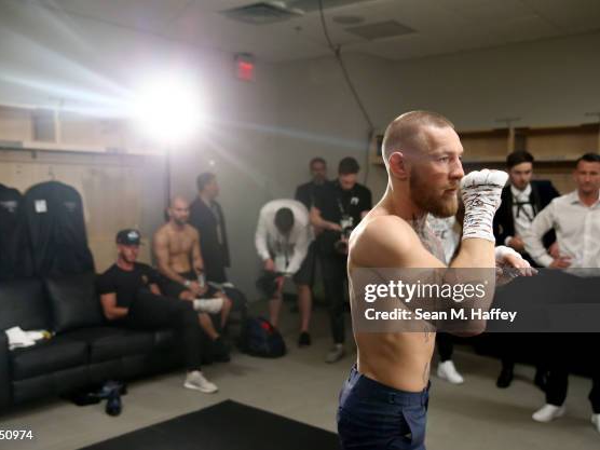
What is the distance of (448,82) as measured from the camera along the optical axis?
621cm

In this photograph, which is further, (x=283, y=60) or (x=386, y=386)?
(x=283, y=60)

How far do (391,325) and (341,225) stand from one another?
3262mm

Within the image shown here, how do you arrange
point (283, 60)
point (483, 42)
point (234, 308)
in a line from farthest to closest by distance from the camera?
point (283, 60) > point (483, 42) > point (234, 308)

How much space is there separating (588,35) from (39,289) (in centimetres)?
508

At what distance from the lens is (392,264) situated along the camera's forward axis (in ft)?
4.28

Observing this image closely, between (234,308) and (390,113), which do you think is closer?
(234,308)

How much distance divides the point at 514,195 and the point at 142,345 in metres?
2.69

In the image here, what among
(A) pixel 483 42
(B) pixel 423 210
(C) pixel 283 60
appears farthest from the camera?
(C) pixel 283 60

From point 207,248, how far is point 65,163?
137 centimetres

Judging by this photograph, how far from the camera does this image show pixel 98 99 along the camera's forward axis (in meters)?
5.12

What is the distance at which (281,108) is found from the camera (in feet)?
22.9

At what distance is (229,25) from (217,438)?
362 centimetres

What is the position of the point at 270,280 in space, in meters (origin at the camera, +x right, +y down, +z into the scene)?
(-0.25, 0.46, 4.85)

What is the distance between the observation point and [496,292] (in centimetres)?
334

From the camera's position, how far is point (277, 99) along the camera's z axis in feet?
22.8

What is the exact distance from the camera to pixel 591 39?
17.4ft

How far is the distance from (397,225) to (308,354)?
3.51 metres

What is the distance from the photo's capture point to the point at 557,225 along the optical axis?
12.0ft

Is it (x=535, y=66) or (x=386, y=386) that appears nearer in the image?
(x=386, y=386)

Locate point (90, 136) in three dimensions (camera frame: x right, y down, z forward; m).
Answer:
(-1.81, -0.76, 5.04)

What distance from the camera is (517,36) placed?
5444 millimetres

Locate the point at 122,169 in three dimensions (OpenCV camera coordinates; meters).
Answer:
(-1.58, -0.49, 5.19)
